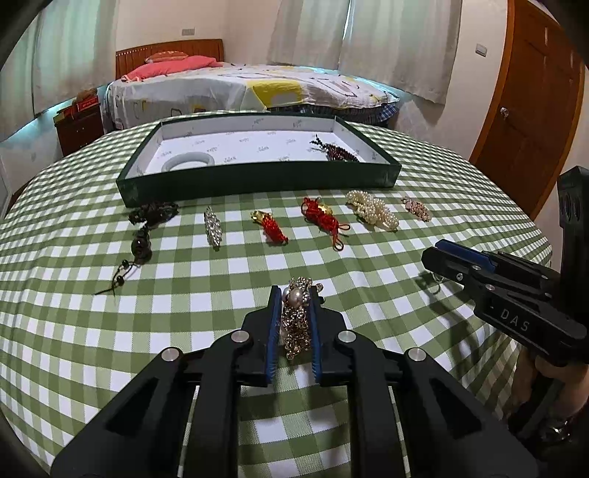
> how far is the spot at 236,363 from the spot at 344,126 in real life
40.4 cm.
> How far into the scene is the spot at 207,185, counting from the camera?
20.8 cm.
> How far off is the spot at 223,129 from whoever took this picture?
35.2 cm.
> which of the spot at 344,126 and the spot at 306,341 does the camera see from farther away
The spot at 344,126.
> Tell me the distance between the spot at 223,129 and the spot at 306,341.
36.7 cm.
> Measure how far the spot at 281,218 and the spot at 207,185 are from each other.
8.1 cm.
